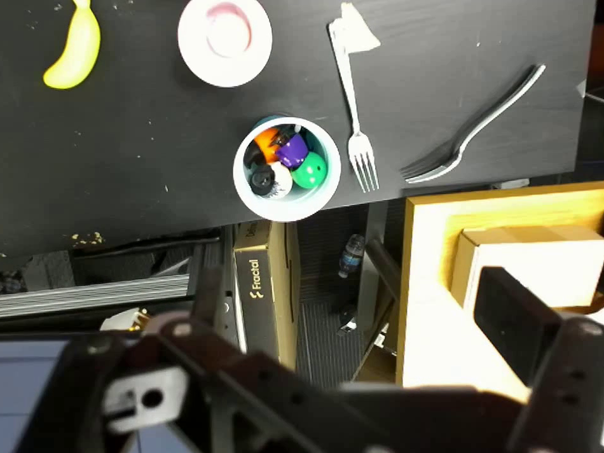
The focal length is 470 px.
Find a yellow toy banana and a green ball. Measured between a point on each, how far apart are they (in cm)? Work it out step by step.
Yellow toy banana: pixel (69, 70), depth ≈ 46.2 cm
Green ball: pixel (309, 174), depth ≈ 43.3 cm
Offset across the image ≈ 25.7 cm
Depth offset = 46.2 - 43.3 = 2.9 cm
Distance = √(offset across the image² + depth offset²) = √(25.7² + 2.9²) = 25.9 cm
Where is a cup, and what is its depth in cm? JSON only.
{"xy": [304, 202], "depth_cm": 44.6}
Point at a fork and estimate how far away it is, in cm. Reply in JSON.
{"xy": [360, 150], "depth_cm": 54.1}
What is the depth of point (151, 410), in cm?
11.5
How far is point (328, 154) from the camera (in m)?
0.432
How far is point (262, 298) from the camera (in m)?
0.692
